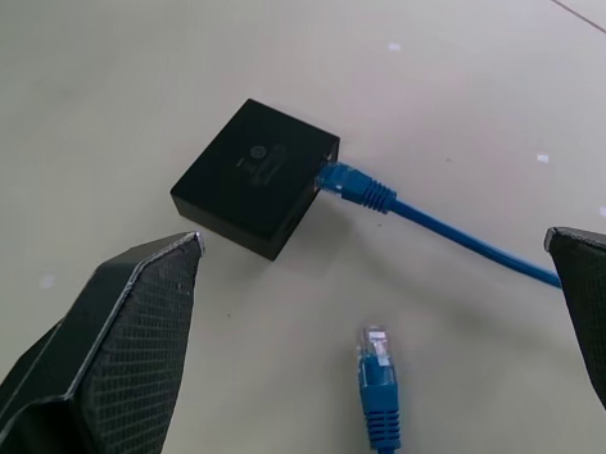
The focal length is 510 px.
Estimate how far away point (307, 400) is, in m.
0.160
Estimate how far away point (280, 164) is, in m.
0.189
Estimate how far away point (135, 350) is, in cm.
6.9
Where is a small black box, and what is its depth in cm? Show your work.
Position in the image: (249, 190)
Opposite edges: (208, 147), (309, 204)
Size in the image = sqrt((309 - 208)^2 + (204 - 147)^2) = 116 px
Physical size: about 4.4 cm
Distance = focal length * physical size / size in the image = 510 * 4.4 / 116 = 19.3 cm
